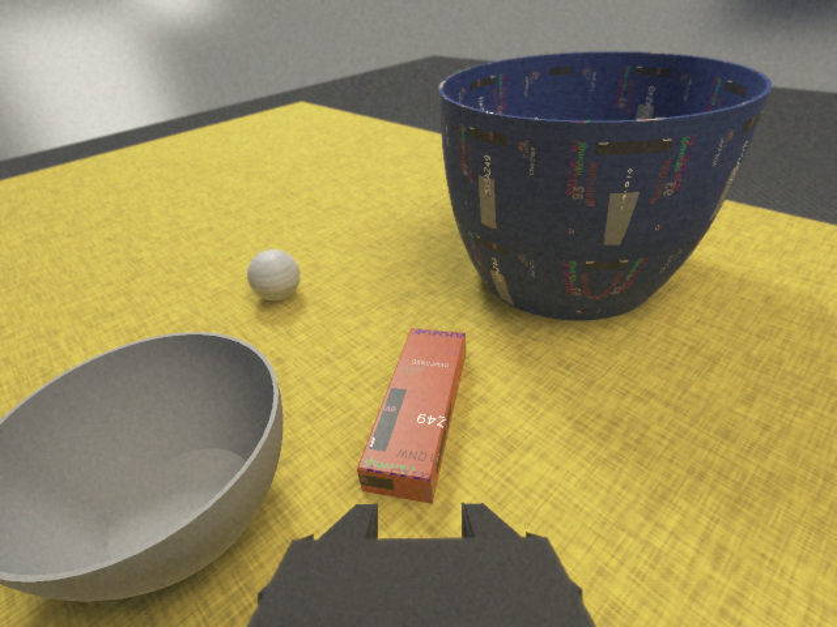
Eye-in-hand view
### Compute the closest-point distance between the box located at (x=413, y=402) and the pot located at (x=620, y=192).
4.6 cm

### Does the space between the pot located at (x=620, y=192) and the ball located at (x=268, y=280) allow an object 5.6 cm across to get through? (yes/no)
yes

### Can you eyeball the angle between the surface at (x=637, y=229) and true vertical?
6 deg

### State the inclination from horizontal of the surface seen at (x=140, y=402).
68 deg

